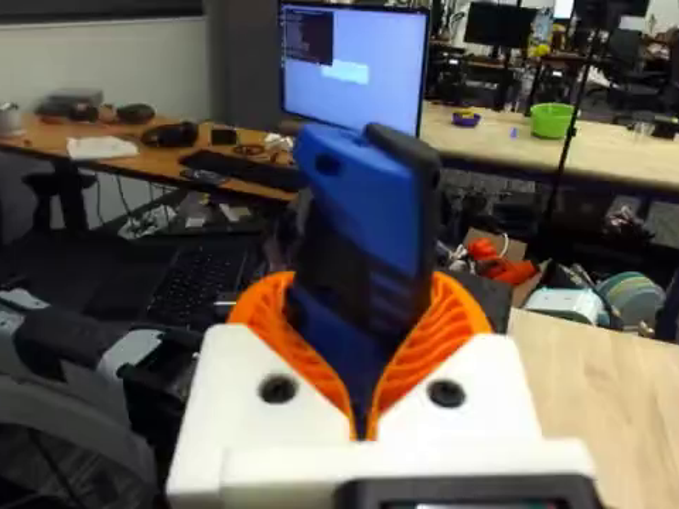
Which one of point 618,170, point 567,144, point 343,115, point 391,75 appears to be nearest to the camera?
point 391,75

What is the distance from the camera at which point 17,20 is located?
82.26 inches

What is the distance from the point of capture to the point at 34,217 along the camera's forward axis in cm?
185.6

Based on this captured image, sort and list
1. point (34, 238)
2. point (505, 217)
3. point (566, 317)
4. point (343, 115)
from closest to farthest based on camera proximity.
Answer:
point (566, 317), point (343, 115), point (34, 238), point (505, 217)

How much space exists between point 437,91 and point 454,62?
186 mm

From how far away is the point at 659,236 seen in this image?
3.324 meters

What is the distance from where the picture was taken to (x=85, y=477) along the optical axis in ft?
4.750

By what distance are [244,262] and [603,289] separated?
0.740 meters

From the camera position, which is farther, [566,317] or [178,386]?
[566,317]

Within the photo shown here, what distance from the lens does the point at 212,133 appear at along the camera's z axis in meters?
1.918

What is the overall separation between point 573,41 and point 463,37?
1113mm

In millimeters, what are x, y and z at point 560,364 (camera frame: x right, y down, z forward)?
(326, 161, 761)

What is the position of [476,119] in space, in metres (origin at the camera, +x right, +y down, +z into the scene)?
(0.697, -0.692, 2.627)

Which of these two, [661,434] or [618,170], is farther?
[618,170]

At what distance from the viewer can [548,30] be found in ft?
17.355

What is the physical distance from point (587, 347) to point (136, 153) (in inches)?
59.39

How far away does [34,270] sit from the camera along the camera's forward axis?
1574 mm

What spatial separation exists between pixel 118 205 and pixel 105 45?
0.852m

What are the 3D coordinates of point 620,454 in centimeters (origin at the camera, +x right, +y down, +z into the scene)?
(33.5, 23.9, 61.7)

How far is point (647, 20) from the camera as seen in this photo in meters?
6.564

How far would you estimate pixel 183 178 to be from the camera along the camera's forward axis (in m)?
1.582

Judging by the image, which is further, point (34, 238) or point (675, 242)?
point (675, 242)

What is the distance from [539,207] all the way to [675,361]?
2296 millimetres
